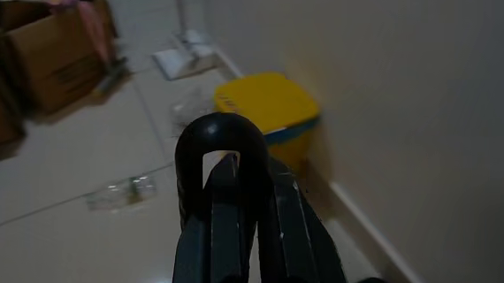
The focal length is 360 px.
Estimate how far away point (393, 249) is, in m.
0.752
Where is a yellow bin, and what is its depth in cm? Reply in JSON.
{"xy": [288, 131], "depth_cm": 81.2}
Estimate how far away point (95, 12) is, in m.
1.166
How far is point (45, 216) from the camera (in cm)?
92.4
